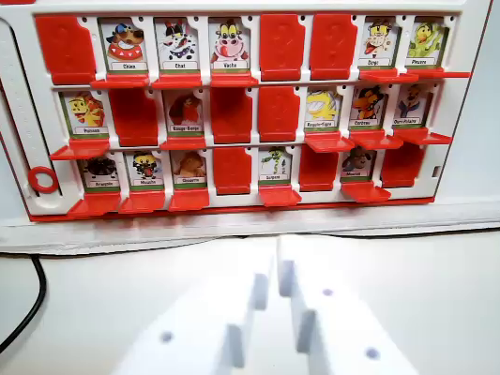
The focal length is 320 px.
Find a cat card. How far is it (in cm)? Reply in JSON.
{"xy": [179, 45], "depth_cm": 20.1}
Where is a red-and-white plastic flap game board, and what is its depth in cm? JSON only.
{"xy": [248, 202], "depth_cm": 25.0}
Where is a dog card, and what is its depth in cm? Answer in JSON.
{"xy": [127, 45], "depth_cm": 19.8}
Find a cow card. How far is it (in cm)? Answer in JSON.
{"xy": [230, 44], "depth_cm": 20.2}
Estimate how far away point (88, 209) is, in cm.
23.3
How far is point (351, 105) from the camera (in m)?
0.228
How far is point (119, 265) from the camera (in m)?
0.257
